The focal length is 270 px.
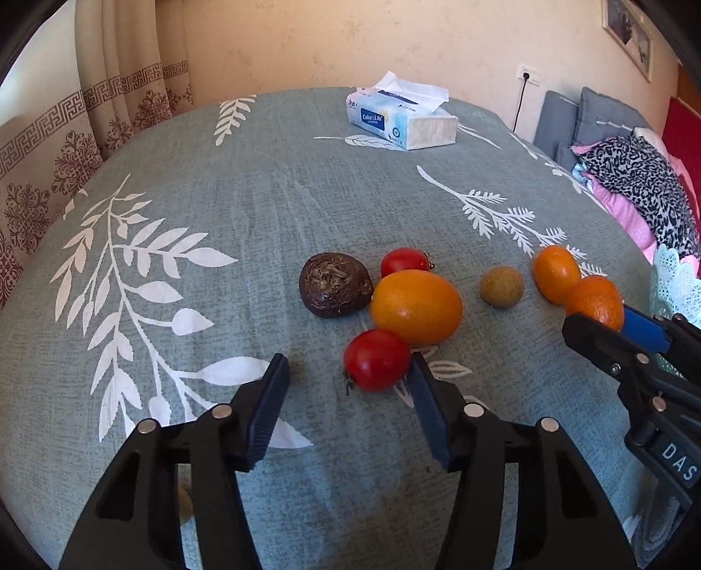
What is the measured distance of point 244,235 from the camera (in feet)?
0.605

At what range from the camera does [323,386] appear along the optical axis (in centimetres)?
12.2

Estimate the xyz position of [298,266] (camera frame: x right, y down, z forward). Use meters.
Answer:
(-0.031, -0.015, 0.167)

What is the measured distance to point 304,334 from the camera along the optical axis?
139 mm

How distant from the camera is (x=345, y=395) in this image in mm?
119

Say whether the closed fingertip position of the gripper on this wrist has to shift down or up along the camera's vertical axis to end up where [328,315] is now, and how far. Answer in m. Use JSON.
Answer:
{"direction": "up", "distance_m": 0.021}

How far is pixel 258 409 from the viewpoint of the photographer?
0.080m

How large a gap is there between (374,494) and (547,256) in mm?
175

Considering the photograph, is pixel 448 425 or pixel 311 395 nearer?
pixel 448 425

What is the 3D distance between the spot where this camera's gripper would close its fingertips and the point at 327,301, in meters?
0.031

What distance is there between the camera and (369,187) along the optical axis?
0.732 feet

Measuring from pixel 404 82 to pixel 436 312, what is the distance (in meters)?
0.333

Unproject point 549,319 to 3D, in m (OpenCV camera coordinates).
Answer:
(0.137, 0.021, 0.145)

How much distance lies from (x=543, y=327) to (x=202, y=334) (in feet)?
0.687

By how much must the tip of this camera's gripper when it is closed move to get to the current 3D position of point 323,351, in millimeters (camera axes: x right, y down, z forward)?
(-12, -3, 3)

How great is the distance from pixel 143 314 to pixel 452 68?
4.339 ft

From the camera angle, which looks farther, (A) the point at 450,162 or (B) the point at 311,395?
(A) the point at 450,162

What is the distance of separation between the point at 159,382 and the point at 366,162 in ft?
0.821

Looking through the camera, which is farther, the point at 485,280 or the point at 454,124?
the point at 454,124

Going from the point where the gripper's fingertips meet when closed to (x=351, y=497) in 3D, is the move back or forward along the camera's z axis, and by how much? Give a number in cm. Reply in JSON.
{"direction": "back", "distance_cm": 4.1}

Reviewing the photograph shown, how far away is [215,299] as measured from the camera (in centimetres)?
14.9

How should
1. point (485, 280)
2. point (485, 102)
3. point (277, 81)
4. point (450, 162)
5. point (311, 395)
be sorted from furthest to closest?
point (485, 102)
point (277, 81)
point (450, 162)
point (485, 280)
point (311, 395)

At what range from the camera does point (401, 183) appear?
0.229 metres

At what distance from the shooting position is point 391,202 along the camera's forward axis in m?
0.212

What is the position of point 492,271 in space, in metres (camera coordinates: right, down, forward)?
(0.088, -0.011, 0.147)

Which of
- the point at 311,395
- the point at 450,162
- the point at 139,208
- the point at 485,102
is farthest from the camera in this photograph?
the point at 485,102

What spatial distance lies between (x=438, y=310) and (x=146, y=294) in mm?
182
